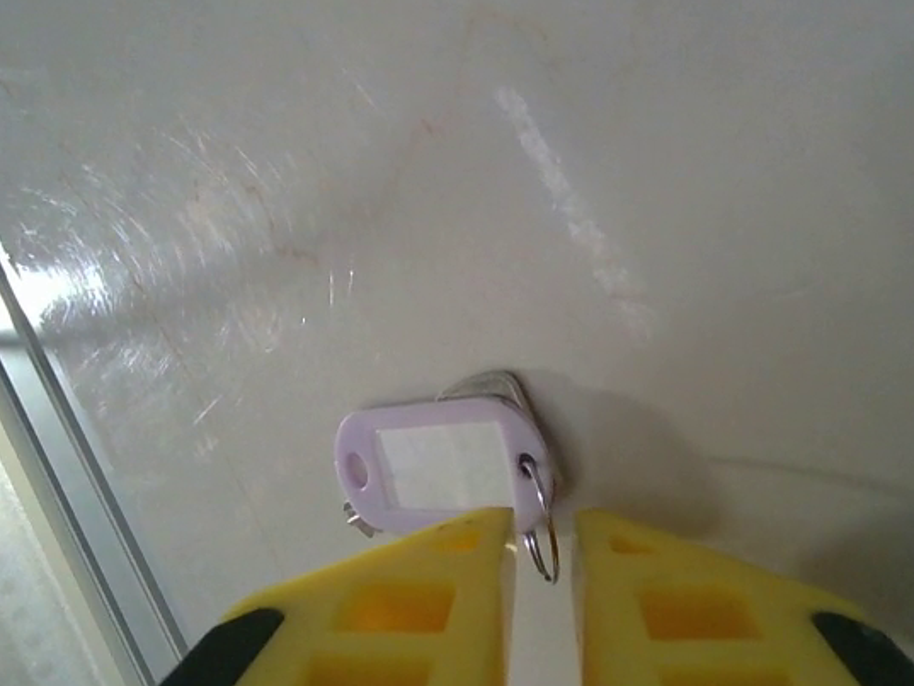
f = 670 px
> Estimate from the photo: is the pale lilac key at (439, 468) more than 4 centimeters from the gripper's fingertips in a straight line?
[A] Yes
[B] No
B
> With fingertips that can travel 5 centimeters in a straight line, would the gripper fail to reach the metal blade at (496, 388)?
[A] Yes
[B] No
B
